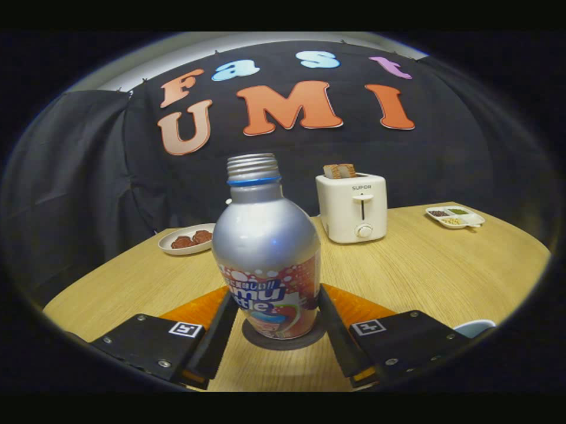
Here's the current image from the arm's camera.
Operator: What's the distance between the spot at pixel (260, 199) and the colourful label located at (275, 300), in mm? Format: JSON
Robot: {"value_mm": 68}
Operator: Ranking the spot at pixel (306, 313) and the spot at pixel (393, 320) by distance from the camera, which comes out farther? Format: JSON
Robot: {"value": "spot at pixel (306, 313)"}
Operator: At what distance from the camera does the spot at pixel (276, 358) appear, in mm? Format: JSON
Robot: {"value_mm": 129}
